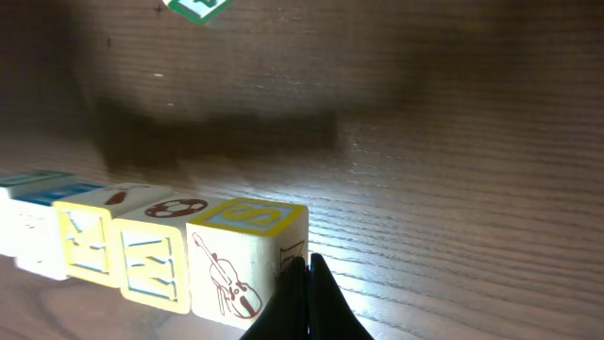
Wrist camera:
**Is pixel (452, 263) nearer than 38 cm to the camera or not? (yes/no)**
yes

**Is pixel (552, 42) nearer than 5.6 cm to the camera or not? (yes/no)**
no

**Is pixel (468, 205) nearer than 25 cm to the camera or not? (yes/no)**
yes

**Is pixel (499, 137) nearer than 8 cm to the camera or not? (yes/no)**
no

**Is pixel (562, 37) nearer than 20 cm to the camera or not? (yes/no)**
yes

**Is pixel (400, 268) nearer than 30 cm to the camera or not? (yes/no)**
yes

